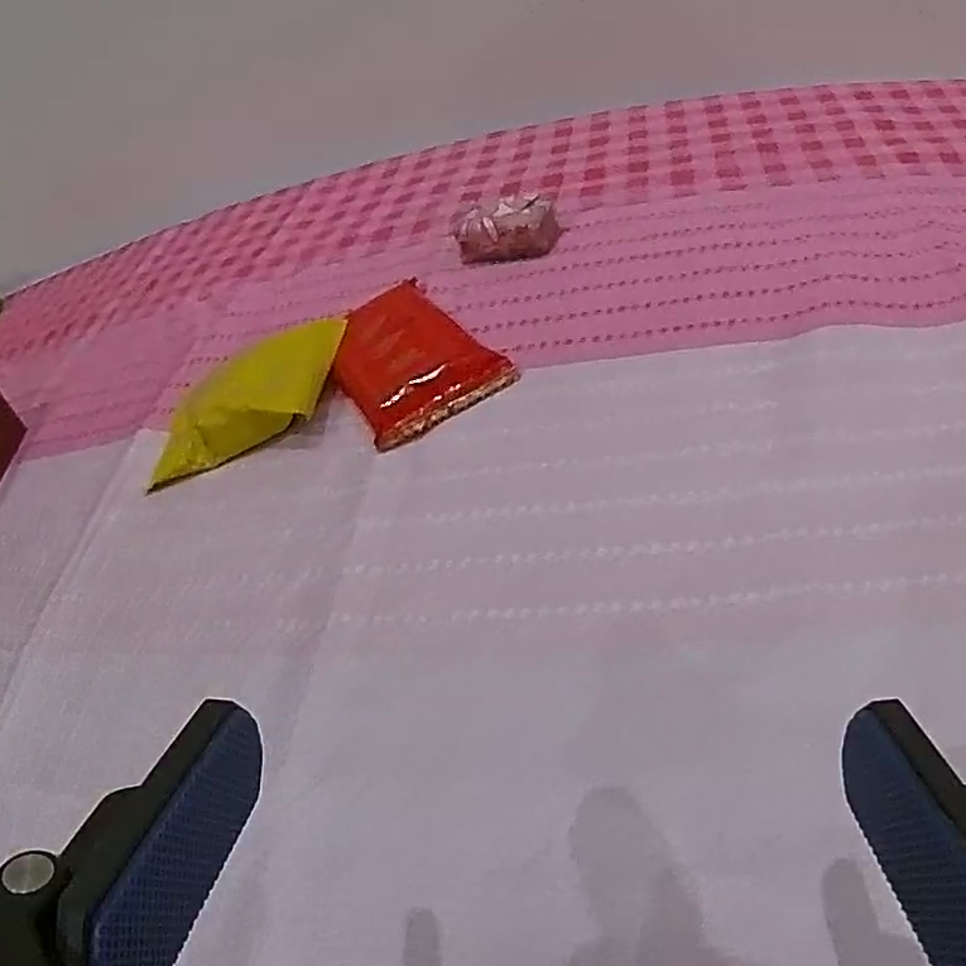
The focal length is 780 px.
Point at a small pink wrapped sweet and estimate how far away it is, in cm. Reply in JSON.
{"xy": [505, 226], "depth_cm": 36.3}
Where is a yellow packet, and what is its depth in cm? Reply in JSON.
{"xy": [250, 400], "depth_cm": 31.0}
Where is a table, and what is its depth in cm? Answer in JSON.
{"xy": [679, 544], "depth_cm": 22.9}
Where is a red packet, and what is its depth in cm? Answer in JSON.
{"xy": [417, 363], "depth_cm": 31.0}
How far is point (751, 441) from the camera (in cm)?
25.0
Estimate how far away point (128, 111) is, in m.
0.515
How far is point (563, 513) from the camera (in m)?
0.249
